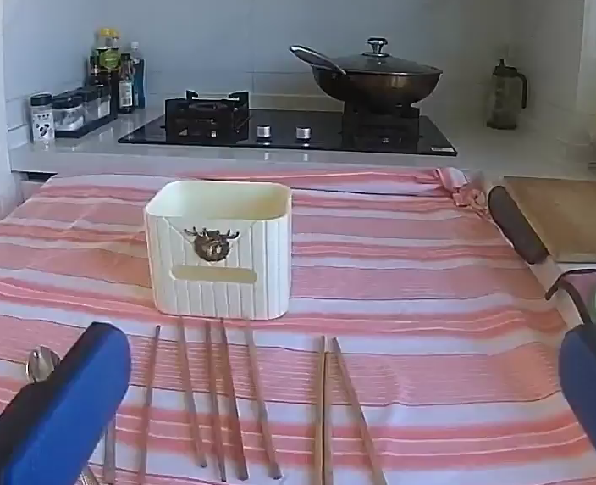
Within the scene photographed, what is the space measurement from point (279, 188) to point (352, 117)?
611mm

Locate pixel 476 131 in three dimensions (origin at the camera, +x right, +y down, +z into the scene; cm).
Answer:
(47.1, -28.7, 129.8)

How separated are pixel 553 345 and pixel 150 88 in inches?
55.33

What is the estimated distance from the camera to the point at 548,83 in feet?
3.690

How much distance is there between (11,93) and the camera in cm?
102.7

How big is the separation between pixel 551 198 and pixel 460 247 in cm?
16.9

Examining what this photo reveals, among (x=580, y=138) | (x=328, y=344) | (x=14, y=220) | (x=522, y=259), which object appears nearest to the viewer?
(x=328, y=344)

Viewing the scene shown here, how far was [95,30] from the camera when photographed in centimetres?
139.2

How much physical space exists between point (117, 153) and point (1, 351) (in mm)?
620

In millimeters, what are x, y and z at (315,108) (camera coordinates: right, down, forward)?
(50, -396, 1514)

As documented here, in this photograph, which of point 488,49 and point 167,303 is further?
point 488,49

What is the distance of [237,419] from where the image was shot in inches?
17.50

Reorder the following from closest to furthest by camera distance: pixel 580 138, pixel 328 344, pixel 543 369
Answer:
pixel 543 369 → pixel 328 344 → pixel 580 138

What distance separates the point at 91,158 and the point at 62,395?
104.2 cm

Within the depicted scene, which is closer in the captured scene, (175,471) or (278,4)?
(175,471)

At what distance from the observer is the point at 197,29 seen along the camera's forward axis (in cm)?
146.5

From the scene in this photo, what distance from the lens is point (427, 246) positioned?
772mm

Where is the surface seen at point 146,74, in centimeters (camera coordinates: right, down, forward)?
(-48.7, -51.4, 152.9)

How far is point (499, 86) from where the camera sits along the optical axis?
1326 mm

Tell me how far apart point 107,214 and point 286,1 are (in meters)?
0.901

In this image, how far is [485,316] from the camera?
58.5 centimetres

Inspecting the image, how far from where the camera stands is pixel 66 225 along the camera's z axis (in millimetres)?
823

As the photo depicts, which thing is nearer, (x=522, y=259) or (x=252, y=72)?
(x=522, y=259)
